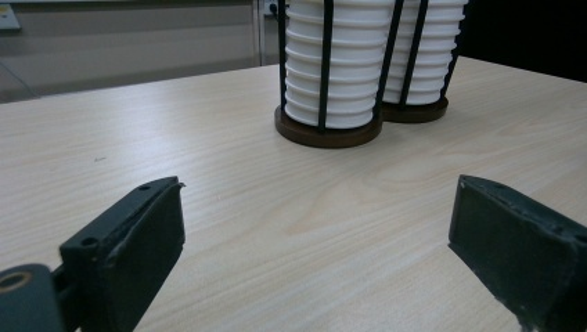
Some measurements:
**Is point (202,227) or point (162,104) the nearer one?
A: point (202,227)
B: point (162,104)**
A

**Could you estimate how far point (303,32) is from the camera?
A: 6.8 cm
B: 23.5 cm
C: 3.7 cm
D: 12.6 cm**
B

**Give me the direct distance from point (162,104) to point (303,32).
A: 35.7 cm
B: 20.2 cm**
B

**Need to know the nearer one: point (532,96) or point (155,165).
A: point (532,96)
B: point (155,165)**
B

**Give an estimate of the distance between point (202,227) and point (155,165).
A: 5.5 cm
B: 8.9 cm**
B

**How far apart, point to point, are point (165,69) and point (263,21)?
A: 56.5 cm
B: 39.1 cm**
A

